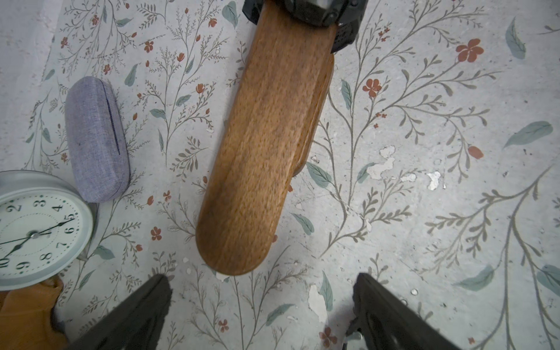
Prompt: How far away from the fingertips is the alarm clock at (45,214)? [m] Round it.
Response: about 0.26 m

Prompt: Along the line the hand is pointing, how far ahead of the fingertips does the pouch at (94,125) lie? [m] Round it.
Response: about 0.16 m

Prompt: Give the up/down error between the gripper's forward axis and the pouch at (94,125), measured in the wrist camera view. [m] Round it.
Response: 0.03 m up

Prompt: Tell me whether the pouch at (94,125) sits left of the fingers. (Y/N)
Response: Y

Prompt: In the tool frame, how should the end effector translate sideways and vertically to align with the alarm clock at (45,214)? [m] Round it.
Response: 0.23 m left, 0.04 m down

